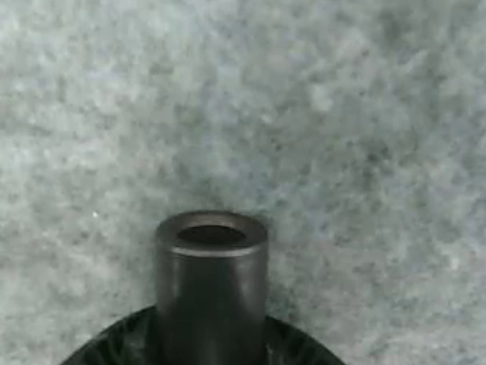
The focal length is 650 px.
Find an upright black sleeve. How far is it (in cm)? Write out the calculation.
Position in the image: (210, 307)
Edges: (157, 322), (265, 322)
Size in pixels = 265 - 157 = 108 px
Actual size ≈ 1.8 cm
Depth = focal length · actual size / size in pixels = 650 · 1.8 / 108 = 10.8 cm
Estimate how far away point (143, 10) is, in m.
0.104
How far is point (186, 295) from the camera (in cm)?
10.3
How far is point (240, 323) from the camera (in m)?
0.106
